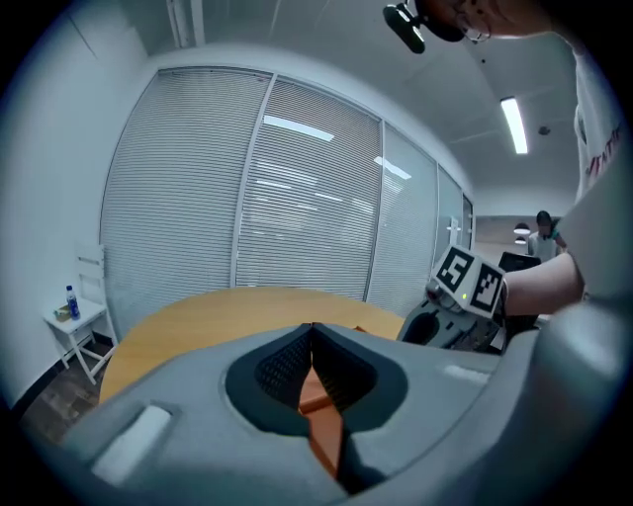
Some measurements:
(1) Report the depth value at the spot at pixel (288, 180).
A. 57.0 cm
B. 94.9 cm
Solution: B
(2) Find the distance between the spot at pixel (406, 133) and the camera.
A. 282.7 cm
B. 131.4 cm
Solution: B
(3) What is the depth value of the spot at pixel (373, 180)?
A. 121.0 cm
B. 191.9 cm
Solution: A
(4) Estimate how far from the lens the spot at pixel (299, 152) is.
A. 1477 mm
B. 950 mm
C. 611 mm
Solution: B
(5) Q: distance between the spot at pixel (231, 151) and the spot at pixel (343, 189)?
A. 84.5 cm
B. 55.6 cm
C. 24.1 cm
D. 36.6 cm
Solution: A
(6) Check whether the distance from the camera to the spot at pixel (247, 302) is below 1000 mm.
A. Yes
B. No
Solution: A
